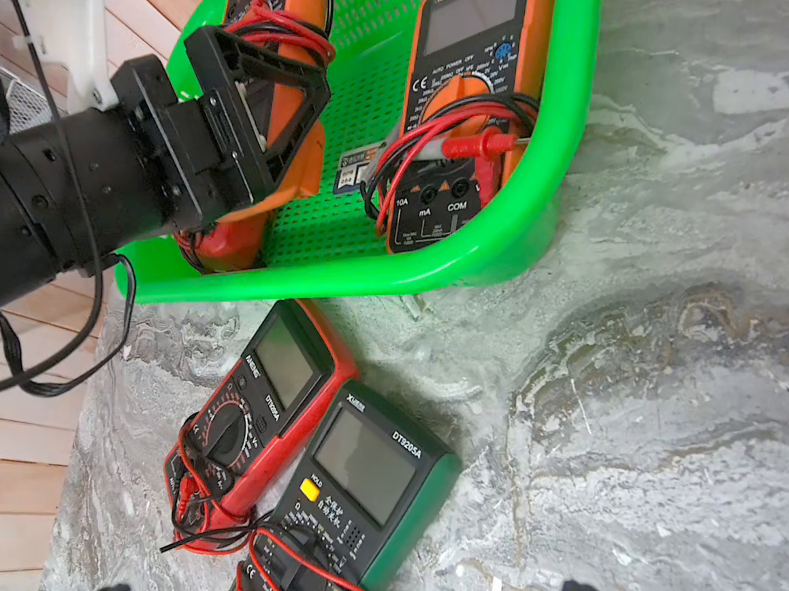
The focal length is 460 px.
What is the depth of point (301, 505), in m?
0.282
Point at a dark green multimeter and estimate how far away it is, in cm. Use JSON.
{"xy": [376, 473], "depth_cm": 25.9}
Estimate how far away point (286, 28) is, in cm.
23.0
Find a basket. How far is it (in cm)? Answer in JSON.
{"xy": [490, 258], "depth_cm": 17.3}
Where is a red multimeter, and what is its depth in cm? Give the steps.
Location: (240, 439)
Edges: (175, 538), (326, 319)
Size in pixels = √((326 - 175)² + (538 - 319)²) = 266 px
Real size ≈ 18.7 cm
Distance = focal length · real size / size in pixels = 460 · 18.7 / 266 = 32.3 cm
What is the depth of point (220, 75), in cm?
19.1
